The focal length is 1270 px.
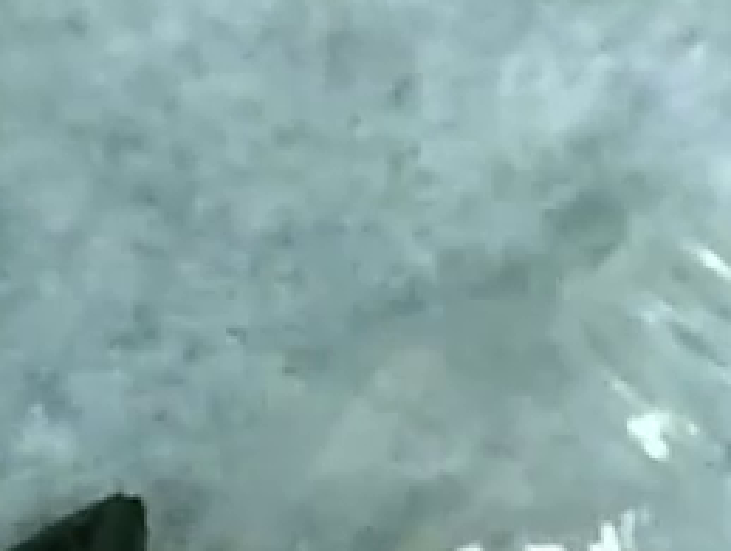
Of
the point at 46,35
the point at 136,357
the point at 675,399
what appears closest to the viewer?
the point at 46,35

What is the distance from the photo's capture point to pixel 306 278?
4.46 inches

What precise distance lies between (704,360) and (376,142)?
47mm

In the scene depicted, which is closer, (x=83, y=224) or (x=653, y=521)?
(x=83, y=224)

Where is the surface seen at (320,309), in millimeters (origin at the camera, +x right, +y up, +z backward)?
(-4, -3, -116)

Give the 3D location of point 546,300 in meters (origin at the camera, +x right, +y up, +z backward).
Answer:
(0.017, -0.002, -0.123)

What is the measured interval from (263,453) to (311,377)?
1.1 centimetres

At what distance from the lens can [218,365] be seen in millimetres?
117

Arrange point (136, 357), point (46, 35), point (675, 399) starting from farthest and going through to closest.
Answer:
1. point (675, 399)
2. point (136, 357)
3. point (46, 35)

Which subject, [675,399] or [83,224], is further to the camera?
[675,399]

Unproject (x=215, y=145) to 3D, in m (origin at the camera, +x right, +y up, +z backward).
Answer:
(-0.012, 0.011, -0.102)

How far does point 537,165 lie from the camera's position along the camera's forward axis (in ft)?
0.37

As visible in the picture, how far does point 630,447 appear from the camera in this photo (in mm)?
139

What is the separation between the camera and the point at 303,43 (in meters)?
0.10

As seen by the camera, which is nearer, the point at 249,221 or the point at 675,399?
the point at 249,221

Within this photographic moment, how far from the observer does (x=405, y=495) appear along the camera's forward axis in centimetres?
13.5

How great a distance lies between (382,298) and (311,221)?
0.039ft

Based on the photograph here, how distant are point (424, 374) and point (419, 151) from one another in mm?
26

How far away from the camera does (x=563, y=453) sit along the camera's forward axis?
137 millimetres

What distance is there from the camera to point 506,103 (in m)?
0.11

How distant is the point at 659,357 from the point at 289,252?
0.04 meters

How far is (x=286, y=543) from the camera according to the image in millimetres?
135
